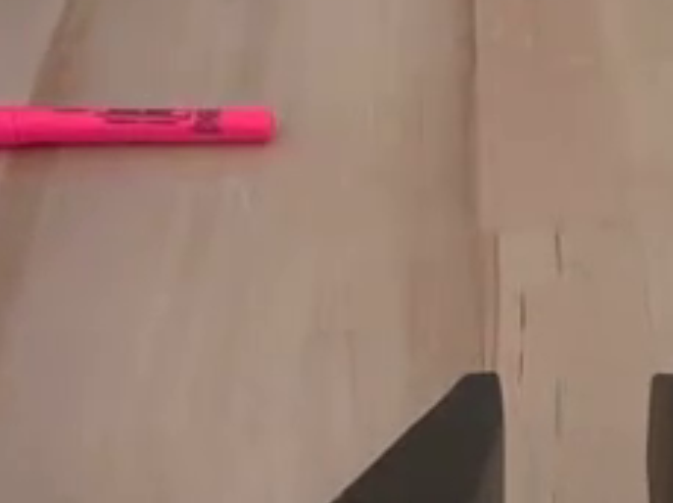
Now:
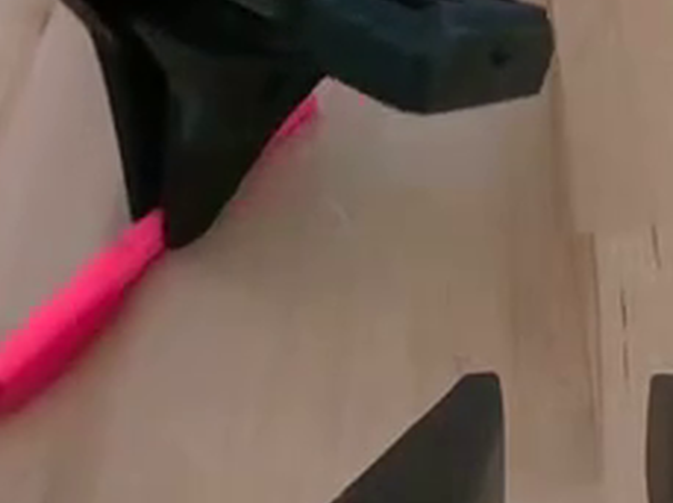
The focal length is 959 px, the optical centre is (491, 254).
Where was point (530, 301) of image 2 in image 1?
[430, 296]
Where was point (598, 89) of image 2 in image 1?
[512, 90]
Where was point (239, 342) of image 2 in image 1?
[128, 320]
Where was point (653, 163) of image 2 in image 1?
[562, 167]
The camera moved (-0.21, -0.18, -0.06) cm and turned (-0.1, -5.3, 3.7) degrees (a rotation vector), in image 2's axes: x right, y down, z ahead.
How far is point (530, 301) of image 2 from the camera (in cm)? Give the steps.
Match in image 1: (430, 296)
Lens distortion: small
Corrected for the turn = (430, 296) rotated by (0.1, 5.3, -3.7) degrees = (522, 295)
Shift in x = 522 - 530 = -8 px, too small to triangulate
Depth by eye ~ 25.0 cm
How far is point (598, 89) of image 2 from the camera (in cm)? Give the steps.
Match in image 1: (512, 90)
Lens distortion: small
Corrected for the turn = (512, 90) rotated by (0.1, 5.3, -3.7) degrees = (590, 83)
Shift in x = 590 - 598 = -8 px, too small to triangulate
Depth by eye ~ 29.1 cm
